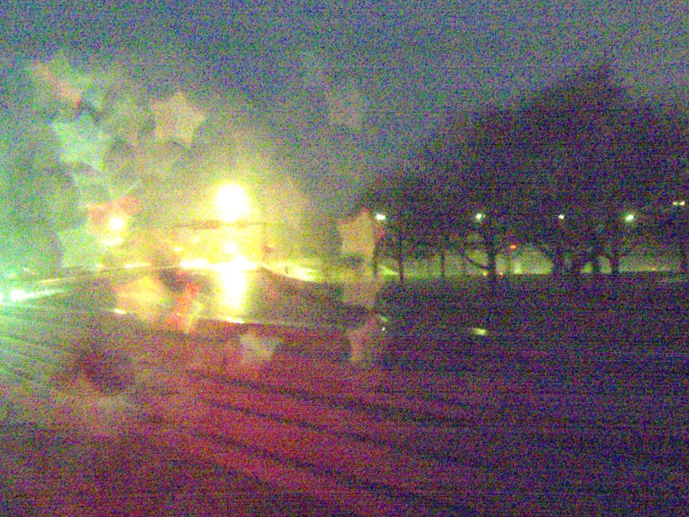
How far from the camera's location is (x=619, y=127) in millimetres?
30885

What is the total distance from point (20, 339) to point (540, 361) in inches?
301

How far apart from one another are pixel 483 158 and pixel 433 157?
1222 cm

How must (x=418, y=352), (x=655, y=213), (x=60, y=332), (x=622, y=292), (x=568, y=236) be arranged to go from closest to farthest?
(x=60, y=332)
(x=418, y=352)
(x=655, y=213)
(x=568, y=236)
(x=622, y=292)

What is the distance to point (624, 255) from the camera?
5836 centimetres

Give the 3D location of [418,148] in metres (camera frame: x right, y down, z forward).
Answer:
(4.80, -6.84, 43.14)

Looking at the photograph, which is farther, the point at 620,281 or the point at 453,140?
the point at 620,281

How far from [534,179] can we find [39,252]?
2641 inches

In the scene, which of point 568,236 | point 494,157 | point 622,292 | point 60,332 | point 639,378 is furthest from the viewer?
point 622,292

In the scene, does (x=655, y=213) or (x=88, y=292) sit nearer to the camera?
(x=655, y=213)

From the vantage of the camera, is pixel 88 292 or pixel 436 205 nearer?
pixel 436 205

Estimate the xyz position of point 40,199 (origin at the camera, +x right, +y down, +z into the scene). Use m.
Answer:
(-31.50, -5.97, 73.29)

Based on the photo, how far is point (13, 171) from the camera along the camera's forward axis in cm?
7503

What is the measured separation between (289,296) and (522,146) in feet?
50.0

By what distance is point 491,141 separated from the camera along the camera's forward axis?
111 feet

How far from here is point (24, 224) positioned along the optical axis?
7181 centimetres

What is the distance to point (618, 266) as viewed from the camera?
2278 inches

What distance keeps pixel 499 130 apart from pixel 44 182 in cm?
6398

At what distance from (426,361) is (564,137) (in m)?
22.6

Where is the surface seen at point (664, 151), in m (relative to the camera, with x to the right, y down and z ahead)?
(15.37, -5.00, 31.47)

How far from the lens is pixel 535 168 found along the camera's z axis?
2854 centimetres

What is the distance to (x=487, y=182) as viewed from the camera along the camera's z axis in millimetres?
30602

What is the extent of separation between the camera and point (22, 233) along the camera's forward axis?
236 feet
